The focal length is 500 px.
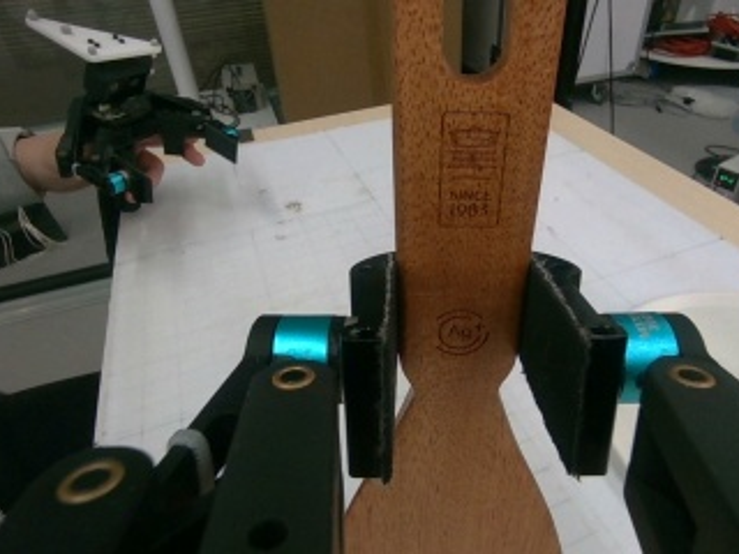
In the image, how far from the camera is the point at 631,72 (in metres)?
2.451

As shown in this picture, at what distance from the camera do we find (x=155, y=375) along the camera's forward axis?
355 mm

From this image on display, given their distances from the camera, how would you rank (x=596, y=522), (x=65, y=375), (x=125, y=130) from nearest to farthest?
1. (x=596, y=522)
2. (x=125, y=130)
3. (x=65, y=375)

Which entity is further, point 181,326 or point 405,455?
point 181,326

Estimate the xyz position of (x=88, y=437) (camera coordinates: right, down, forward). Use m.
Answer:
(-0.223, 0.128, 0.418)

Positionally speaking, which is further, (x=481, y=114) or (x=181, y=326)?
(x=181, y=326)

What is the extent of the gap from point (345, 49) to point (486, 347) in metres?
1.982

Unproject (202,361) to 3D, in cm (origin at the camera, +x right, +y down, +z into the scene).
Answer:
(-11.6, 5.9, 36.0)

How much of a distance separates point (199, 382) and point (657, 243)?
14.94 inches

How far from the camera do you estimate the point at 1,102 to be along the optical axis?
2444 mm

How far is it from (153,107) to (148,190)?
113 mm

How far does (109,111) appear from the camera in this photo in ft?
1.419

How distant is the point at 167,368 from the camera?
35.9cm

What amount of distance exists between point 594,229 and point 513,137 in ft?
1.309

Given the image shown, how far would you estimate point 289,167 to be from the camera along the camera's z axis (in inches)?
23.47

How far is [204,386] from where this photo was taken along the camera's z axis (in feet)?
1.119

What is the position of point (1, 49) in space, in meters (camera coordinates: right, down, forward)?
(-1.609, -0.999, 2.321)

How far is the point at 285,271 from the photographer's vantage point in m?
0.434

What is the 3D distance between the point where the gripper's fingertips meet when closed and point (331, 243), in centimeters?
35.6

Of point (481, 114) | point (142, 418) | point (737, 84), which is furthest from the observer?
point (737, 84)

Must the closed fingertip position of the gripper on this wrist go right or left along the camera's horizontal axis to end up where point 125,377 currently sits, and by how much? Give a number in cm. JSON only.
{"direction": "left", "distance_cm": 18.4}

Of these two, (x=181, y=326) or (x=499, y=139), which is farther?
(x=181, y=326)

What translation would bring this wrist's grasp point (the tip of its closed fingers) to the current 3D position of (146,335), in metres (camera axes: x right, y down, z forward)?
(-0.183, 0.038, 0.276)

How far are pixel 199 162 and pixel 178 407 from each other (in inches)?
10.46

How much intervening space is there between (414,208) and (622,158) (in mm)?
573

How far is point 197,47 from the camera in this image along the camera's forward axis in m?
2.346

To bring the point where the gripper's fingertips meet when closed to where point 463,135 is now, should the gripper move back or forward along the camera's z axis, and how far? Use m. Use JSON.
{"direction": "back", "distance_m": 0.029}
